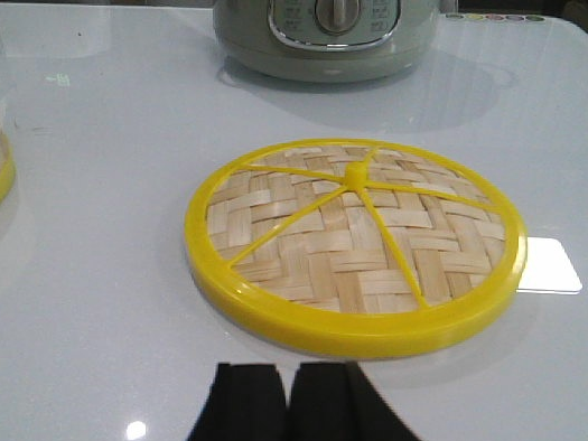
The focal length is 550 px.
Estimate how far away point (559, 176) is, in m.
0.448
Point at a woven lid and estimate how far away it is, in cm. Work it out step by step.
Pixel: (361, 249)
Endpoints: (188, 249), (524, 249)
Size in pixels = 524 - 188 = 336 px
Real size ≈ 20.6 cm
Distance = focal length * real size / size in pixels = 550 * 20.6 / 336 = 33.7 cm
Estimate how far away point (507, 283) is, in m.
0.316
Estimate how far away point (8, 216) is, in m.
0.394
